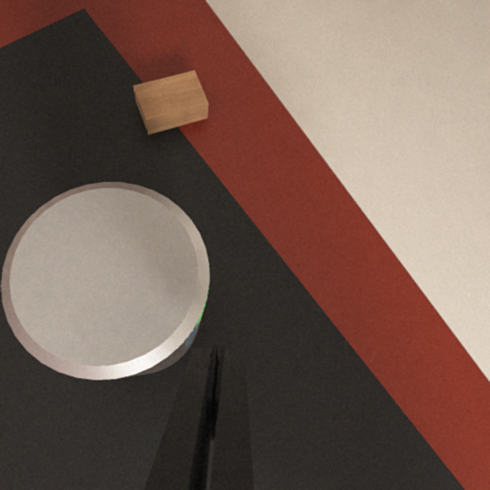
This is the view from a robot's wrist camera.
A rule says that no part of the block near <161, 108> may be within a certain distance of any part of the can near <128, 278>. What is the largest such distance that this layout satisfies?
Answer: 87 mm
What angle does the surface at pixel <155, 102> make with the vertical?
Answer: 90°
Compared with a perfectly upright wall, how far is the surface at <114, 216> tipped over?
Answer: 90°
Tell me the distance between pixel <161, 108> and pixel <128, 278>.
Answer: 168 mm
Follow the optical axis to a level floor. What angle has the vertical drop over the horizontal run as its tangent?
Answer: 72°
